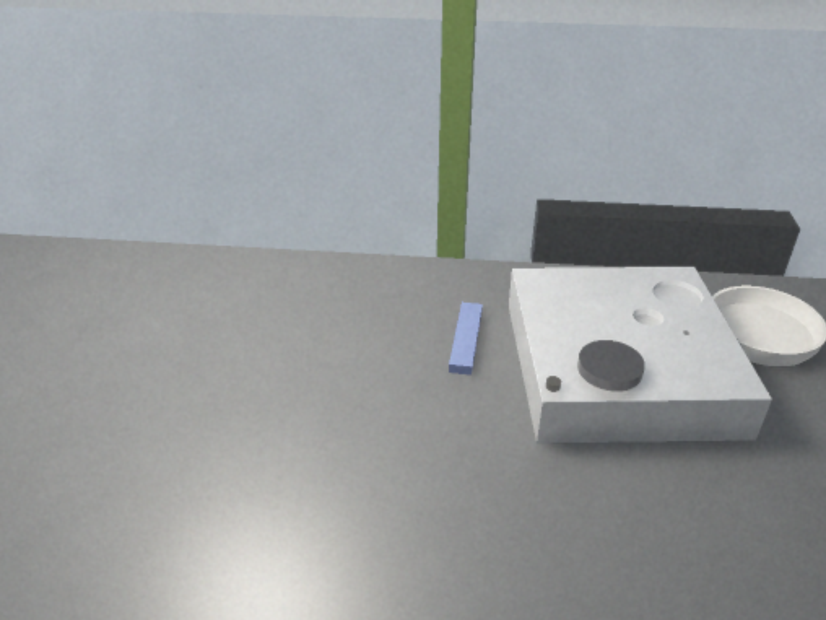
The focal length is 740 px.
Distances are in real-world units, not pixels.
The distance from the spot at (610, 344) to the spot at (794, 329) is 23.1 centimeters.
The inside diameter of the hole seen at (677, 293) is 4.6 centimeters.
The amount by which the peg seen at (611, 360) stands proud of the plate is 1.0 centimeters.
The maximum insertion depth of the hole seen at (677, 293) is 0.6 centimeters.
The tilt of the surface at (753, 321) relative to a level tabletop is 0°.
